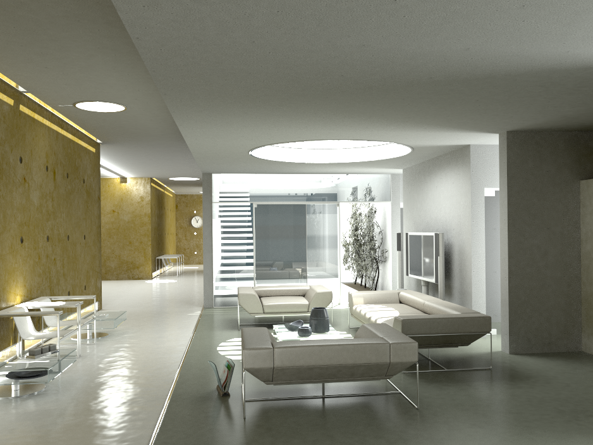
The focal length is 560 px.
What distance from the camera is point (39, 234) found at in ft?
25.3

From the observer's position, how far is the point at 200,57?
3.82 meters

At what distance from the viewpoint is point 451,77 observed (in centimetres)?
436

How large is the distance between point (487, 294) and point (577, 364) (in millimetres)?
1920

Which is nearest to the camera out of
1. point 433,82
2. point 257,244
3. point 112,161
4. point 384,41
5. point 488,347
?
point 384,41

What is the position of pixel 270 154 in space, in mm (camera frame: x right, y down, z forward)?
(-431, -1112, 9243)

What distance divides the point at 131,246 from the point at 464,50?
1587 centimetres

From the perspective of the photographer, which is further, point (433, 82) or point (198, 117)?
point (198, 117)

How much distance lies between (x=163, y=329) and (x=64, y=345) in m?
1.57

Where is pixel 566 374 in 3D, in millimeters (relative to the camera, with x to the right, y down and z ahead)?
(2809, 1577, 5763)

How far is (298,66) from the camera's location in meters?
4.04

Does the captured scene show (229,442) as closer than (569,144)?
Yes

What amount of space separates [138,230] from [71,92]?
11.4 m

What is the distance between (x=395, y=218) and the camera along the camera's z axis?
38.6 ft

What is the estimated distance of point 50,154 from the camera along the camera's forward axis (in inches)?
325

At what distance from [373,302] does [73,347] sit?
427 cm

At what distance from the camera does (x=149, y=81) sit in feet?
21.8

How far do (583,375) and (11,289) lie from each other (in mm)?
6489

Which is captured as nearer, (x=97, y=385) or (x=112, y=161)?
(x=97, y=385)

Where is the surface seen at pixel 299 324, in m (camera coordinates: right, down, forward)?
(0.05, 1.36, 7.48)

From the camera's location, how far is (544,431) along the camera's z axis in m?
4.15

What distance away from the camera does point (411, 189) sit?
10.4 meters

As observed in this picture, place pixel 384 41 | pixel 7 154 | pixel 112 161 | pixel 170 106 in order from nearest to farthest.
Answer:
pixel 384 41
pixel 170 106
pixel 7 154
pixel 112 161
